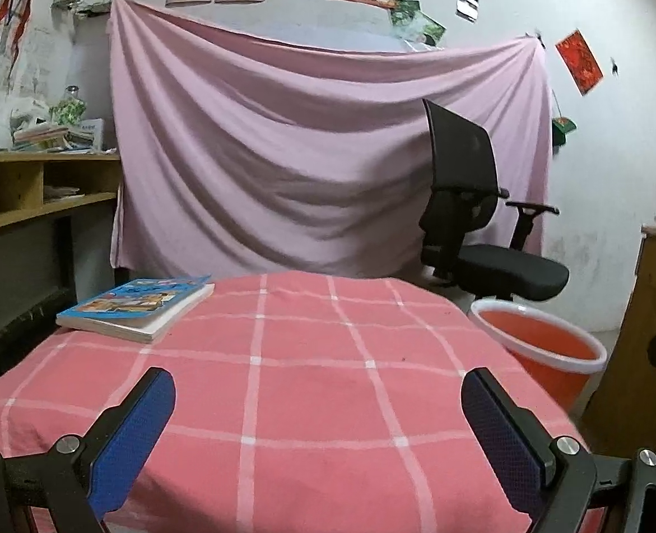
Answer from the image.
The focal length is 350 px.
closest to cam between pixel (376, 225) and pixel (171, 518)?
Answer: pixel (171, 518)
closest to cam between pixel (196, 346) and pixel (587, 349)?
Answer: pixel (196, 346)
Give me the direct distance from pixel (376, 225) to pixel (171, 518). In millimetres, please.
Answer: around 1197 mm
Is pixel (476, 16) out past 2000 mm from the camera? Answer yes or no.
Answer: no
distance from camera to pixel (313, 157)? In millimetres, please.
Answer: around 1161 mm
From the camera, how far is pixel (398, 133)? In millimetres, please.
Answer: around 1213 mm
